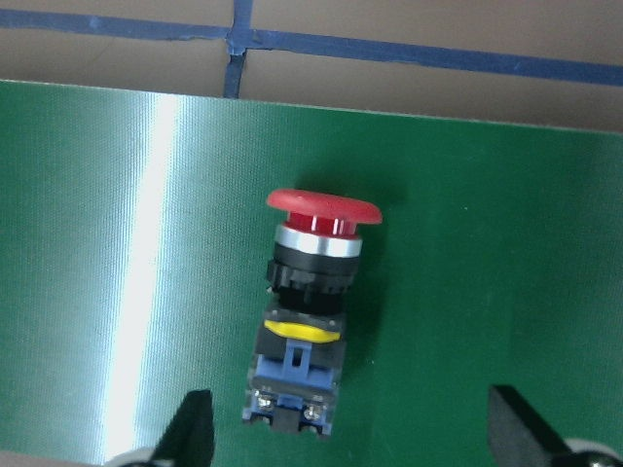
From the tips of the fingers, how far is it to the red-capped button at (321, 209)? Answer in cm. 6.9 cm
